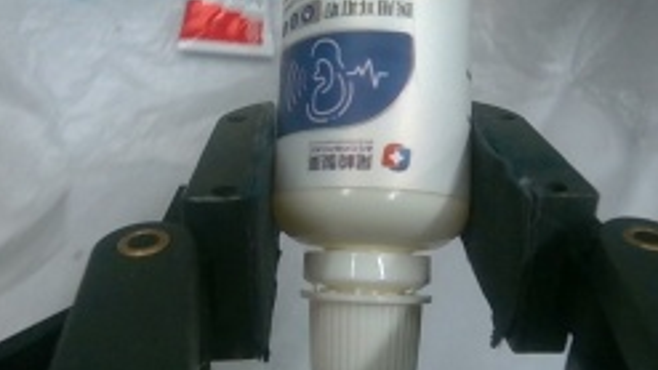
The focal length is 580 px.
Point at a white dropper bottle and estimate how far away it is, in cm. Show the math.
Position in the image: (371, 107)
Edge pixels: (278, 166), (467, 171)
Size in the image = √((467 − 278)² + (171 − 166)²) = 189 px
Physical size ≈ 3.2 cm
Distance = focal length × physical size ÷ size in the image = 580 × 3.2 ÷ 189 = 9.8 cm
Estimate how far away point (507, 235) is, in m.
0.082
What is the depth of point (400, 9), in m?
0.090
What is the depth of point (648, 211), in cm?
21.0
